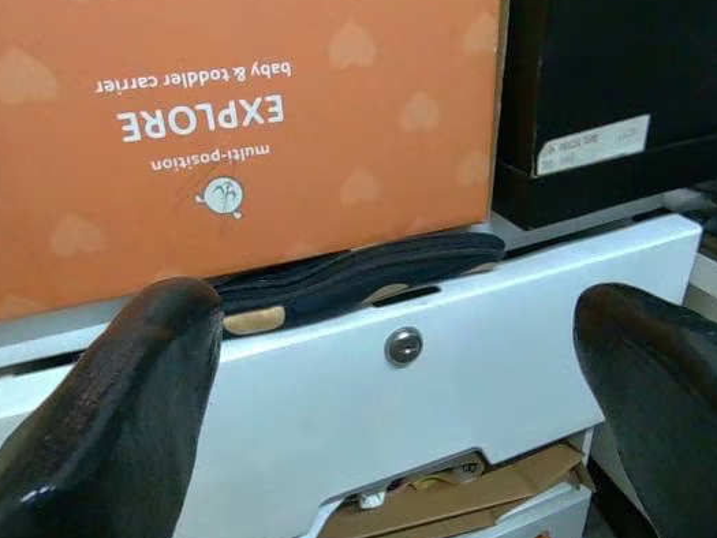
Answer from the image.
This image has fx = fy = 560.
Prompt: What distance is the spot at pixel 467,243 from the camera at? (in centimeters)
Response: 30 cm

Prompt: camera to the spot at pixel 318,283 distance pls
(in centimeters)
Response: 28 cm

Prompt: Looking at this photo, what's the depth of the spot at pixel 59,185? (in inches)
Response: 9 in

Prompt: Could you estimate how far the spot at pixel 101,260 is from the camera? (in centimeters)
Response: 24 cm

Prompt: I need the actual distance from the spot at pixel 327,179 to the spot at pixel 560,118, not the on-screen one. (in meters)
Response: 0.12 m

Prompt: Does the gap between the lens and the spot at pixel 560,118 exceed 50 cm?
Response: no

